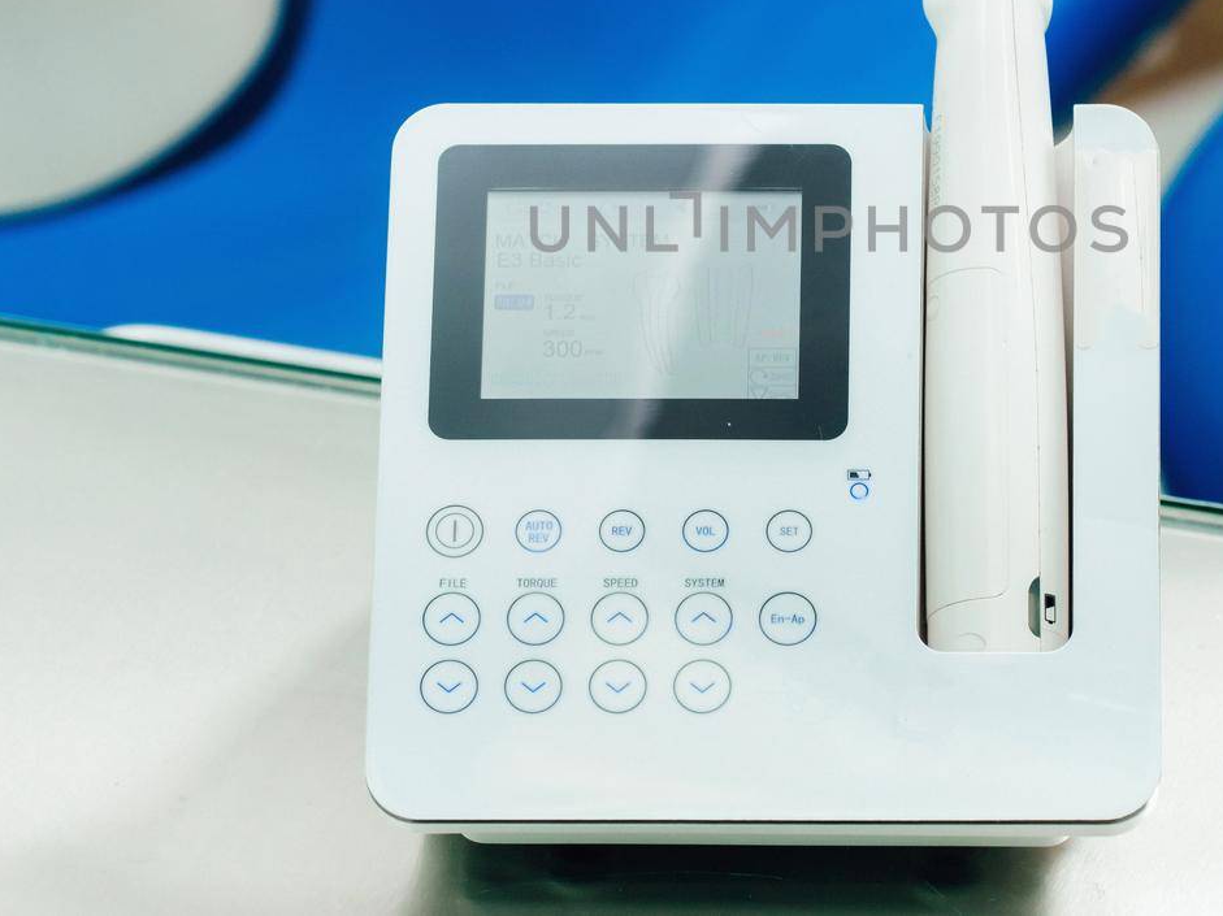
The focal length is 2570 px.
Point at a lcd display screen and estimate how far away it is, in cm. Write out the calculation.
Position in the image: (640, 291)
Edge pixels: (436, 299), (848, 282)
Apparent span = √((848 - 436)² + (299 - 282)²) = 412 px
True span ≈ 8.3 cm
Depth = focal length · true span / apparent span = 2570 · 8.3 / 412 = 51.8 cm
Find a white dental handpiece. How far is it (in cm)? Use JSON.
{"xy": [1000, 247], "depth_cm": 50.1}
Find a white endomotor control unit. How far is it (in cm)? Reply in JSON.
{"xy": [775, 448], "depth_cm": 51.0}
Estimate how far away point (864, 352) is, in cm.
51.0
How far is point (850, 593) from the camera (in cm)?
50.1
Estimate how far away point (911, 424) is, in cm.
50.8
